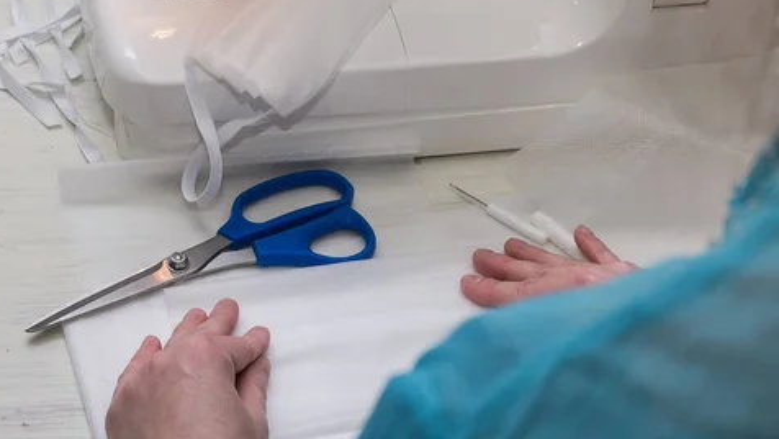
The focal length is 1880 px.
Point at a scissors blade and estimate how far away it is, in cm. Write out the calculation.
Location: (139, 282)
Edges: (27, 331), (229, 243)
Apparent size = √((229 − 27)² + (331 − 243)²) = 220 px
True size ≈ 12.2 cm
Distance from the camera = focal length × true size ÷ apparent size = 1880 × 12.2 ÷ 220 = 104.3 cm
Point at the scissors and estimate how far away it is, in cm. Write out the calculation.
Location: (243, 236)
Edges: (27, 328), (351, 203)
Apparent size = √((351 − 27)² + (328 − 203)²) = 347 px
True size ≈ 19.7 cm
Distance from the camera = focal length × true size ÷ apparent size = 1880 × 19.7 ÷ 347 = 106.7 cm
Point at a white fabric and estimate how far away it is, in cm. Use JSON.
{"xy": [310, 7], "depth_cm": 111.6}
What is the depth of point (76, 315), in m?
1.020
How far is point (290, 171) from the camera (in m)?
1.132
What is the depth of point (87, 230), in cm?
108.2
